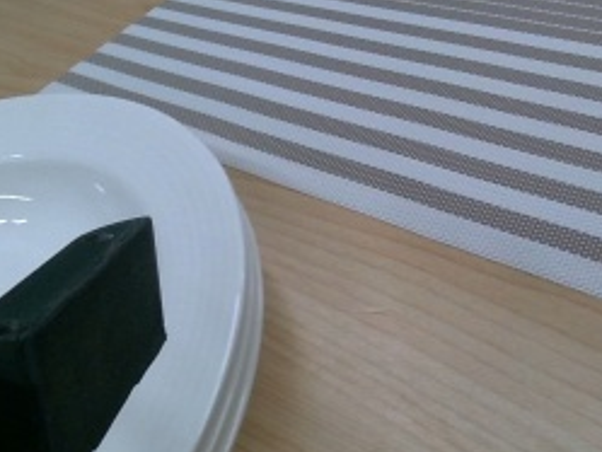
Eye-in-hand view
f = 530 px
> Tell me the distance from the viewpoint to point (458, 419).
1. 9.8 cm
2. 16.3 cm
2
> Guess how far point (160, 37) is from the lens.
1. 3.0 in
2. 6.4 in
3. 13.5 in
3
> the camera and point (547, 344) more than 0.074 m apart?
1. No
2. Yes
2
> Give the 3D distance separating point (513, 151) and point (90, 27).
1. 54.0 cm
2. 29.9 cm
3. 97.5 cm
2
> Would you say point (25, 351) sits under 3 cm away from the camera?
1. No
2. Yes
1
